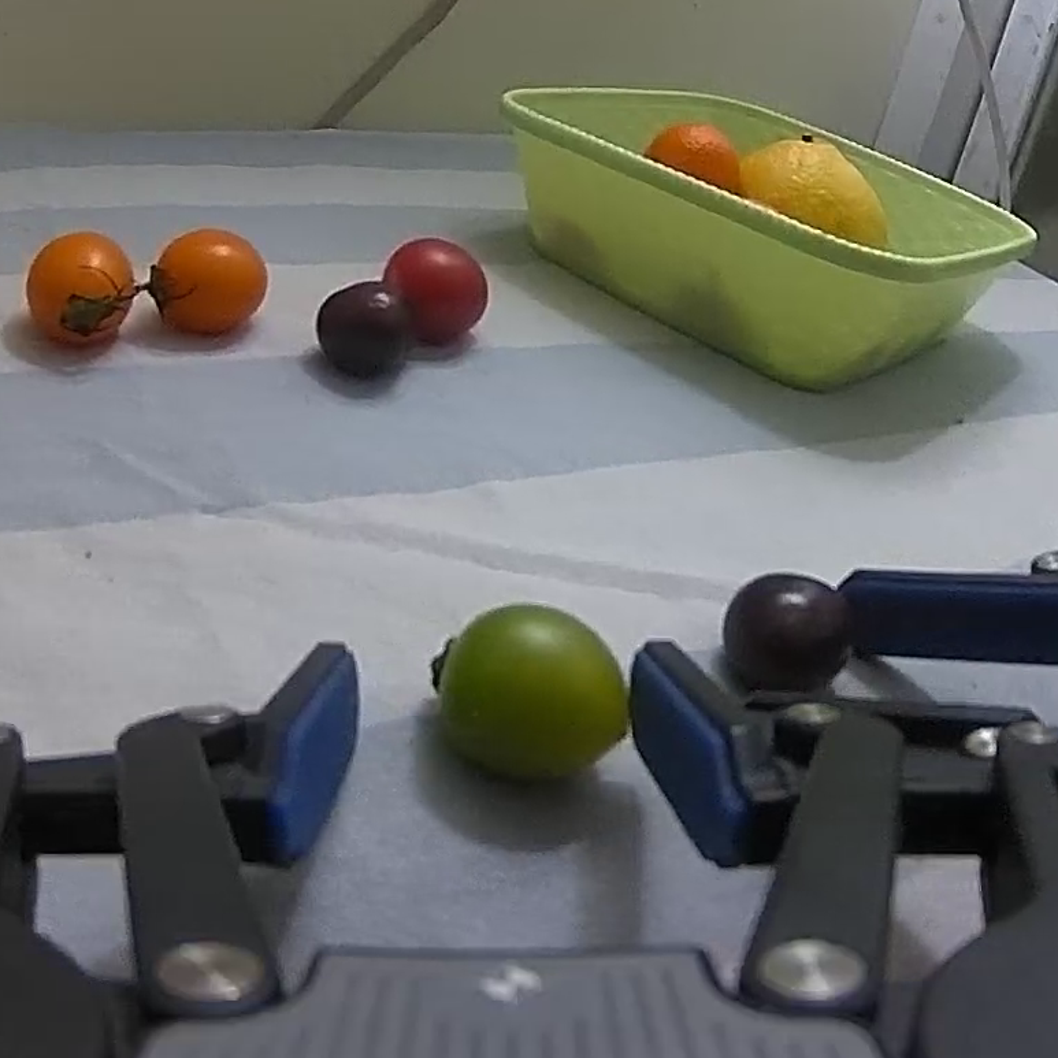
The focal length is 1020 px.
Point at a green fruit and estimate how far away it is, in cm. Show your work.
Pixel: (533, 693)
Edges: (526, 603), (535, 784)
Size in the image = √((535 − 526)² + (784 − 603)²) = 181 px
True size ≈ 2.8 cm
Depth = focal length × true size ÷ size in the image = 1020 × 2.8 ÷ 181 = 15.8 cm
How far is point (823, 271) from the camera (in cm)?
27.6
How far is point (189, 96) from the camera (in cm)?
45.1
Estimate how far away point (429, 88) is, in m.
0.51
